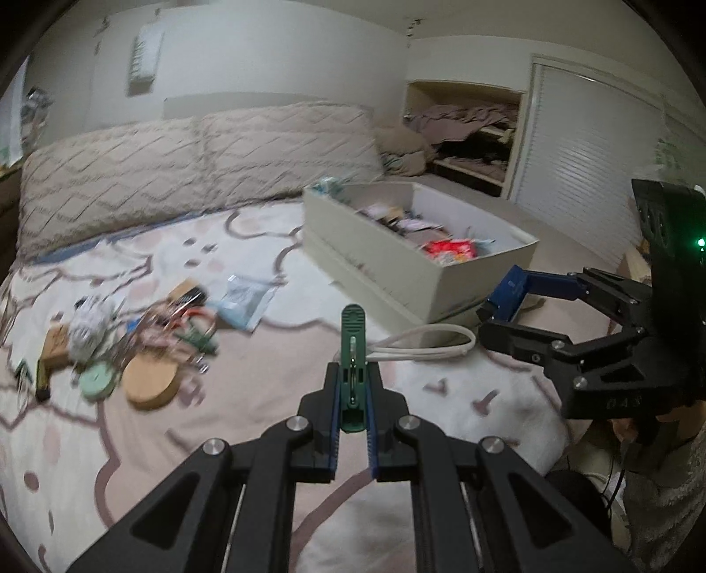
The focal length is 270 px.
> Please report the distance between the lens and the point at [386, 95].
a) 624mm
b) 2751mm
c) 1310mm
c
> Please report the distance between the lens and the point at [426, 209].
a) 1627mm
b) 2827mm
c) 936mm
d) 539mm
d
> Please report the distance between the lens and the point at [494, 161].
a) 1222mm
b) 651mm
a
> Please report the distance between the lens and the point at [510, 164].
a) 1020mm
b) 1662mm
a
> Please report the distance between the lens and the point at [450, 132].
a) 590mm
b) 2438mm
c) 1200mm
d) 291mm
c
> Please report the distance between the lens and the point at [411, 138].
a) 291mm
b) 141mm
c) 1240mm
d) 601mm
c
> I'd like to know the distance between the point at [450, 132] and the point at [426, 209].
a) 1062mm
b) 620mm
a
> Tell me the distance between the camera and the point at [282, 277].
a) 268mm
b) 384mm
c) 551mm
b
